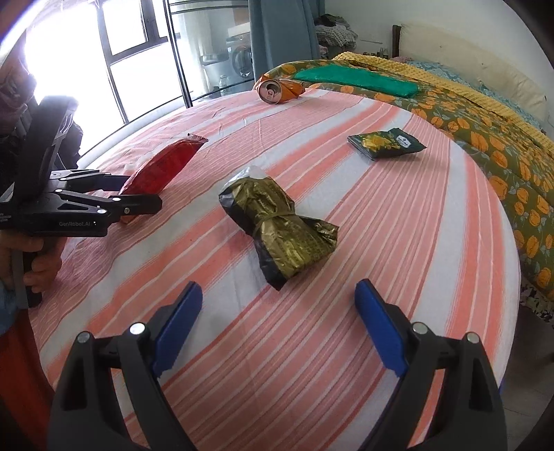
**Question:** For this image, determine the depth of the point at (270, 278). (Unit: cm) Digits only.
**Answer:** 10.8

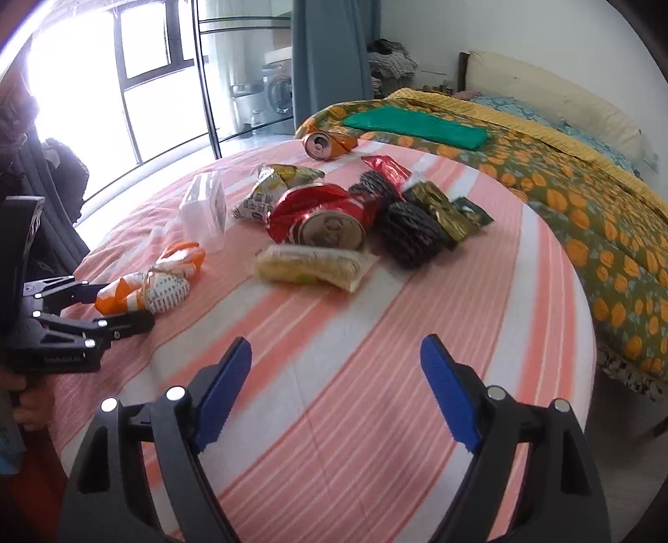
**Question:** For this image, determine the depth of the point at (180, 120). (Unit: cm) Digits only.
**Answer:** 221.9

